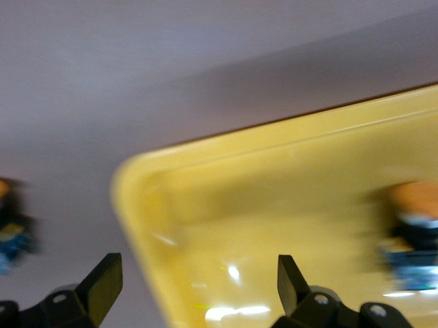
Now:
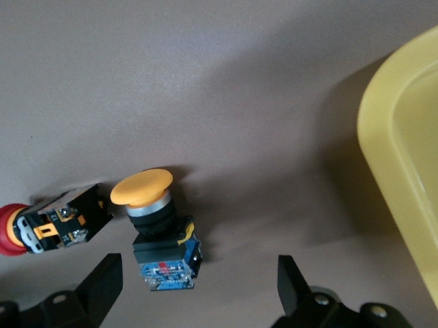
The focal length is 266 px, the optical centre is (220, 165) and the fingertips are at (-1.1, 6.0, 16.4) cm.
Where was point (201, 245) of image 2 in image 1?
[32, 240]
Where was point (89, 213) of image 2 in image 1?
out of view
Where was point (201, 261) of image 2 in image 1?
[27, 252]
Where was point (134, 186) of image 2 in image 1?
out of view
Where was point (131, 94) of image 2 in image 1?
out of view
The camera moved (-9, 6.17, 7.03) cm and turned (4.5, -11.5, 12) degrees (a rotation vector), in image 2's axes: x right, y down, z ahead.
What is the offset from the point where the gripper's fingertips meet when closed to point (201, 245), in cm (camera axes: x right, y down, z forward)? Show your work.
In image 1: (32, 240)
Lens distortion: small
Without the rotation = (32, 240) rotated by (-4.5, 11.5, -12) degrees = (118, 284)
Parallax in x = 118 − 201 = -83 px
Pixels from centre = 118 − 220 = -102 px
Depth = (focal length × move right − pixels from centre × move ahead) ÷ parallax = (266 × (-9) − (-102) × 7.03) ÷ (-83) = (-2394 − (-717.06)) ÷ (-83) = -1676.94 ÷ (-83) = 20.2 cm
Right of the camera = (x − centre x) × depth ÷ focal length = (201 − 220) × 20.2 ÷ 266 = -1.4 cm
Down from the camera = (y − centre y) × depth ÷ focal length = (245 − 165) × 20.2 ÷ 266 = 6.1 cm
From the fingertips = (right, down, depth) − fingertips = (-1.4, 6.1, 20.2) − (-1.1, 6.0, 16.4) = (-0.3, 0.1, 3.8) cm
If I closed now, would that point be between the fingertips? no
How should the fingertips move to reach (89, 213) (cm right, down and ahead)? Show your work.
In image 1: out of view, so can't triangulate
Estimated depth ≈ 17.7 cm
Right of the camera = (x − centre x) × depth ÷ focal length = (89 − 220) × 17.7 ÷ 266 = -8.7 cm
Down from the camera = (y − centre y) × depth ÷ focal length = (213 − 165) × 17.7 ÷ 266 = 3.2 cm
From the fingertips = (right, down, depth) − fingertips = (-8.7, 3.2, 17.7) − (-1.1, 6.0, 16.4) = (-7.6, -2.8, 1.3) cm
If I closed now, would that point be between the fingertips? no
